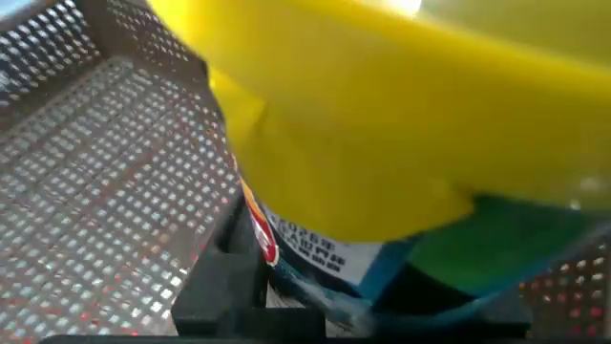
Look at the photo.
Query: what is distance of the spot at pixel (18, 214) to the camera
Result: approx. 276 mm
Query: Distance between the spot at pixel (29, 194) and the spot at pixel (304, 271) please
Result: approx. 334 mm
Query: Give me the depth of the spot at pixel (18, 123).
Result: approx. 315 mm
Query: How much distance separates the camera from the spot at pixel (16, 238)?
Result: approx. 266 mm
